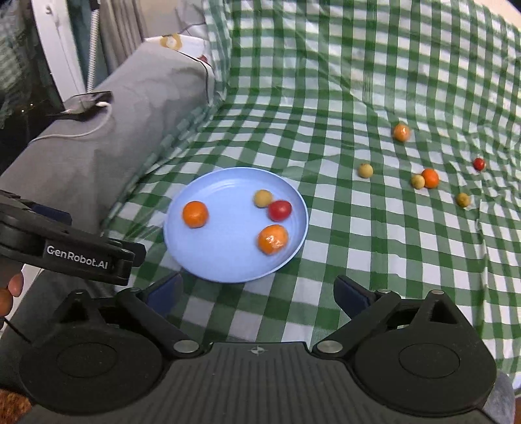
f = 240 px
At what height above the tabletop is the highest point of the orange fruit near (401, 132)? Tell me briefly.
It reaches 34 mm.
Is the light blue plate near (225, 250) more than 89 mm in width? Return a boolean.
true
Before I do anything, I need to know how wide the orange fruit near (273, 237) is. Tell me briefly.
40 mm wide.
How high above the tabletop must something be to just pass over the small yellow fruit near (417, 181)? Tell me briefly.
It reaches 17 mm.
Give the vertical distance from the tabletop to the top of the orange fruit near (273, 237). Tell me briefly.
It reaches 28 mm.
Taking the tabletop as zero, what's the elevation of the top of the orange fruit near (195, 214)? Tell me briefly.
It reaches 32 mm.
